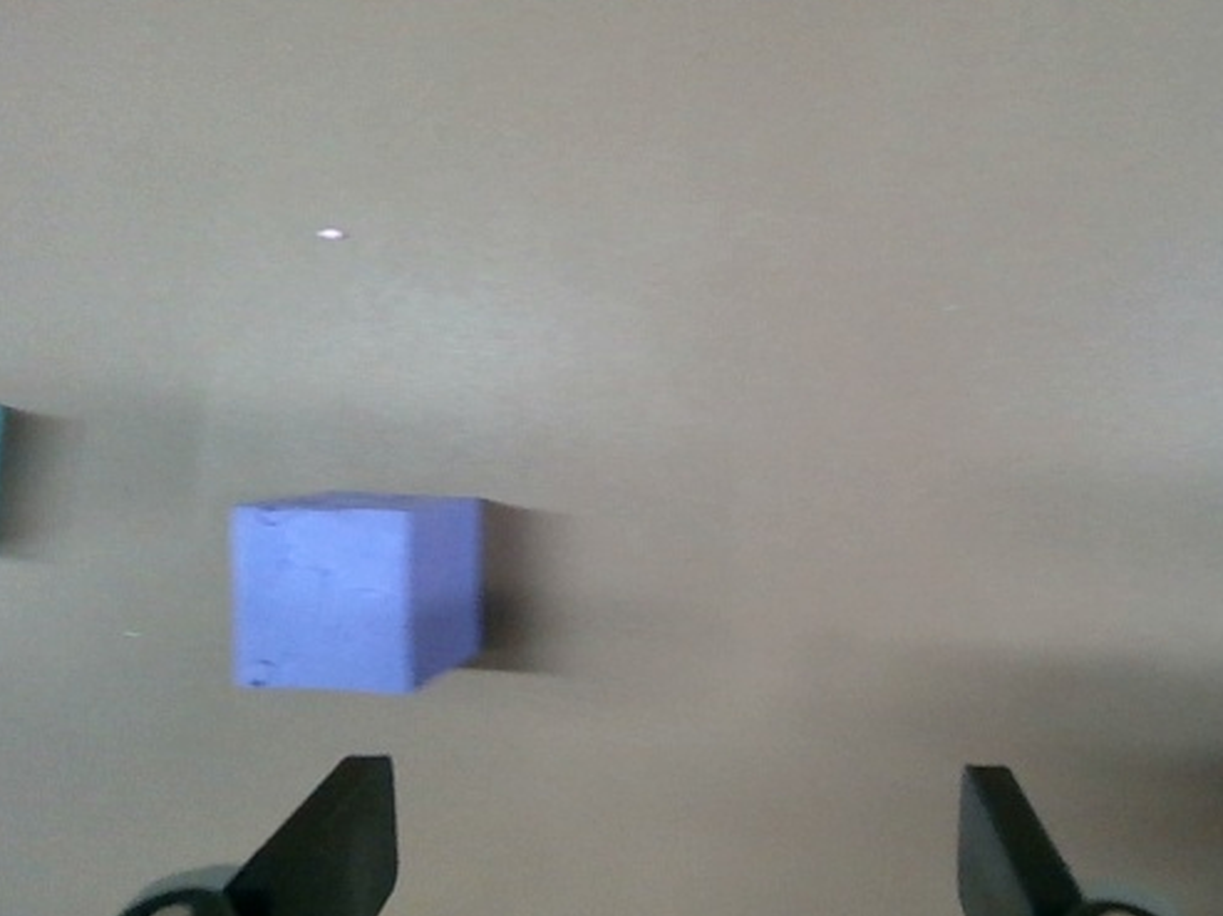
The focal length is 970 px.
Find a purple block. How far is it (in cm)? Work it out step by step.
Location: (360, 599)
Edge pixels: (236, 592), (480, 592)
Span in the image = 480 - 236 = 244 px
Physical span ≈ 8.1 cm
Depth = focal length · physical span / span in the image = 970 · 8.1 / 244 = 32.2 cm
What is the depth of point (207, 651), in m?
0.381
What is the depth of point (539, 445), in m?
0.361
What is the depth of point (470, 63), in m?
0.360
